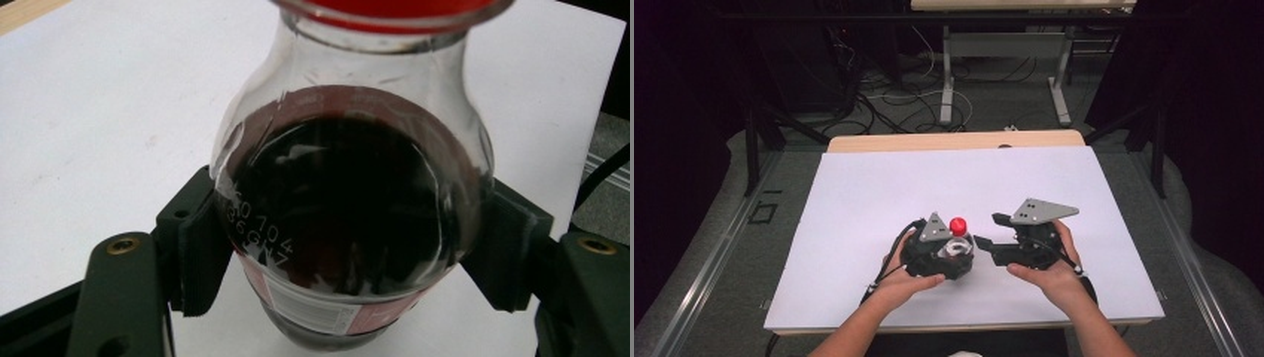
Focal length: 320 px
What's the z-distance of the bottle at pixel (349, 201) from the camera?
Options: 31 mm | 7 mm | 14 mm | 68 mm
68 mm
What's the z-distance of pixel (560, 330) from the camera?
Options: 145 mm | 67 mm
67 mm
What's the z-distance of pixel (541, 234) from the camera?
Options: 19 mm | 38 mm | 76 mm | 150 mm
76 mm
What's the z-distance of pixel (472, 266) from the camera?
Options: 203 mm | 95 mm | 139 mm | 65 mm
95 mm
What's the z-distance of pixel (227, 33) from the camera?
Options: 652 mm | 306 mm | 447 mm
306 mm
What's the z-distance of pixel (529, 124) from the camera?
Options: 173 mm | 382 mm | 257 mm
257 mm
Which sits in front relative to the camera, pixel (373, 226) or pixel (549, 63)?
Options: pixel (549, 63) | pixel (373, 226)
pixel (373, 226)
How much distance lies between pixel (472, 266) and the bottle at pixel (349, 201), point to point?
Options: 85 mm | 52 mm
52 mm
